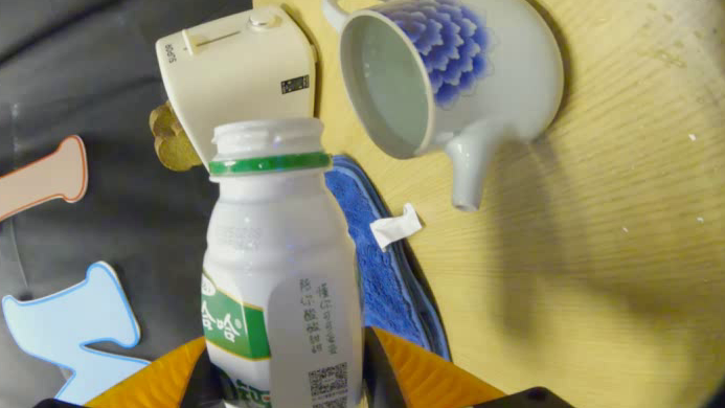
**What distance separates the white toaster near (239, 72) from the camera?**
I'd say 262 mm.

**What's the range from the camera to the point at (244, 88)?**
About 274 mm.

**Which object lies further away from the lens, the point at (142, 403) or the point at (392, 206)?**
Looks like the point at (392, 206).

